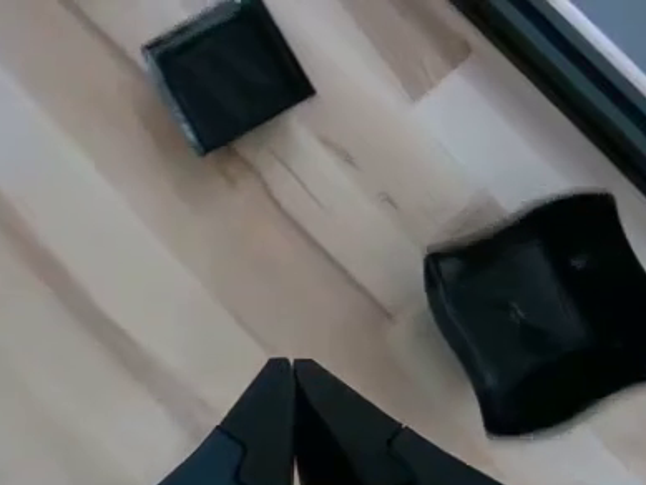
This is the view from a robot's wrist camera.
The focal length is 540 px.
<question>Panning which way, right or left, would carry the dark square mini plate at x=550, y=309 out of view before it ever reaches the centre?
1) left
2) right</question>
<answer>1)</answer>
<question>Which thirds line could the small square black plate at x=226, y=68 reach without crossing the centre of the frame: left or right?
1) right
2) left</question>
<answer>2)</answer>
